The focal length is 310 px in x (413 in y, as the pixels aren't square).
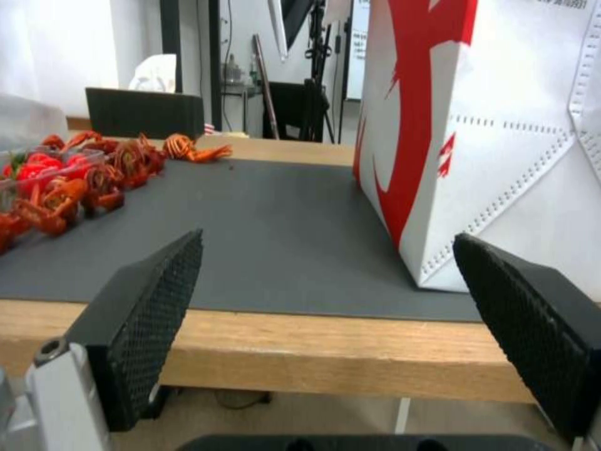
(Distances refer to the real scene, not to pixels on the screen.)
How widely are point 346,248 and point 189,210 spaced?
18.3 centimetres

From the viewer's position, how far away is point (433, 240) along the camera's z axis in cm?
21.5

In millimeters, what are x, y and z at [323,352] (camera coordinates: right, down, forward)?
(11, 52, 170)

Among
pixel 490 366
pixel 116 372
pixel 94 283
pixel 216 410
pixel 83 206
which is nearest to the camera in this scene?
pixel 116 372

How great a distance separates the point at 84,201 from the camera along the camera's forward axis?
296mm

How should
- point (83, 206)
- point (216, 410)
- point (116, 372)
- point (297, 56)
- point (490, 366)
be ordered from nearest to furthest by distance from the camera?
point (116, 372)
point (490, 366)
point (83, 206)
point (216, 410)
point (297, 56)

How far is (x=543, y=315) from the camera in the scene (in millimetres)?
78

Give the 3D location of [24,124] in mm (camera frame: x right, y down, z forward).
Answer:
(-442, -123, 476)

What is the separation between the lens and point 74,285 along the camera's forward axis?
21.4 centimetres

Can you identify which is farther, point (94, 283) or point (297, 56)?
point (297, 56)

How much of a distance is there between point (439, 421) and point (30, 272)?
4.052ft

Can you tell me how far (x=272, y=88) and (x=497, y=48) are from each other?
9.259ft

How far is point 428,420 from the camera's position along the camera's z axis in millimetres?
1102

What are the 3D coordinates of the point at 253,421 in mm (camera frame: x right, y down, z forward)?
(-180, 525, 1095)

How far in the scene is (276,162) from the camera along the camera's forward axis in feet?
1.89

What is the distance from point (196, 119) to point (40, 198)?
492mm

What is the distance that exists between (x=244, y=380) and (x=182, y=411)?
1.11m

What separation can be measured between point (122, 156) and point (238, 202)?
176 millimetres

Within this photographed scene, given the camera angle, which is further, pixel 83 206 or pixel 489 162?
pixel 83 206

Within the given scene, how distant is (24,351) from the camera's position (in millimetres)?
173

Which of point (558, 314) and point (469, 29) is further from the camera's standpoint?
point (469, 29)

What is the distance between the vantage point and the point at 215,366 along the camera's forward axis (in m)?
0.17

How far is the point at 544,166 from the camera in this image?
0.20 m
